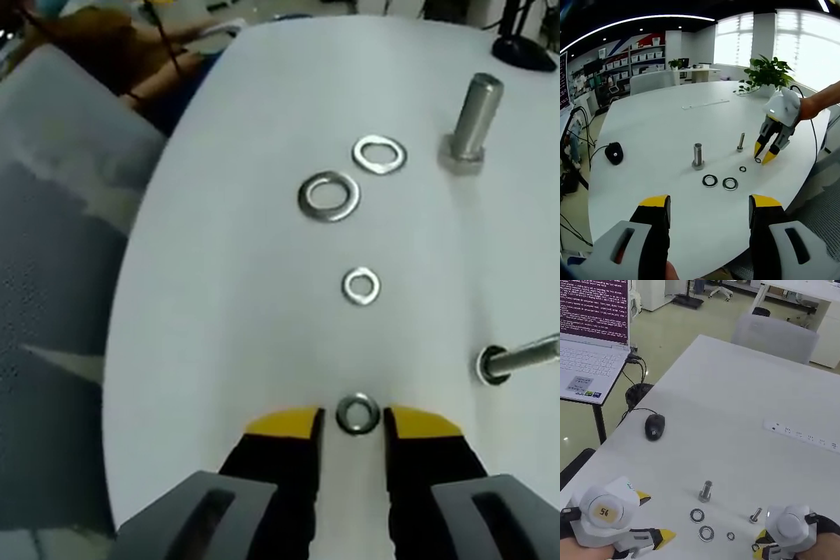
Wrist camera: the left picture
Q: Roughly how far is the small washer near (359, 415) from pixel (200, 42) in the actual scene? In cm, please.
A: 172.5 cm
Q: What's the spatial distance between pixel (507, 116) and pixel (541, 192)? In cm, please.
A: 9.0 cm
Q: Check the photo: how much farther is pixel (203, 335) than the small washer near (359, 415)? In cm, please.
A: 3.2 cm
